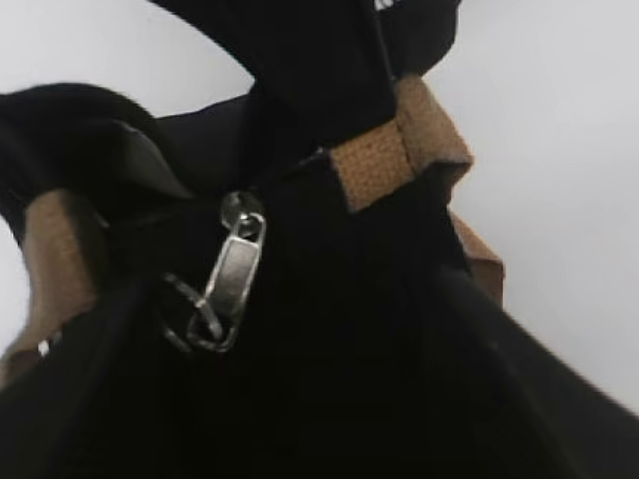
Q1. At which pixel can you see the zipper, and how far away, in inches?
A1. (232, 269), 5.8 inches

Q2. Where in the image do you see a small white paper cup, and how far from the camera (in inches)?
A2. No small white paper cup in view, so I can't say.

Q3. Find the depth of the spot at (397, 367). [inches] Tell me briefly.
A3. I'd say 6.0 inches.

